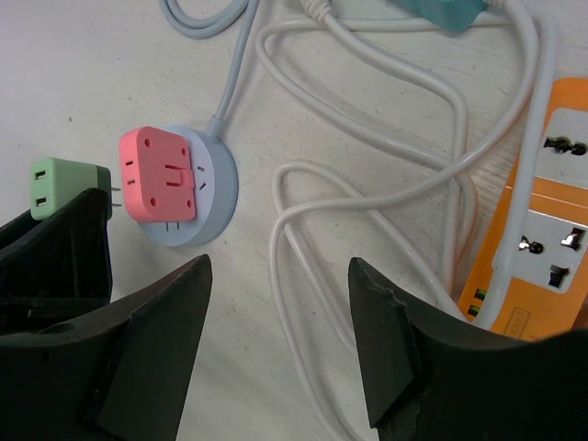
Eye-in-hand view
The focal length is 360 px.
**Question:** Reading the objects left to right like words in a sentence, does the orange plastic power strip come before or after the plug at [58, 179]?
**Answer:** After

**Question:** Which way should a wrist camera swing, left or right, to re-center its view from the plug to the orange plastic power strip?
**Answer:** Right

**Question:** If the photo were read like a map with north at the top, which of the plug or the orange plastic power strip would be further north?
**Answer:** The plug

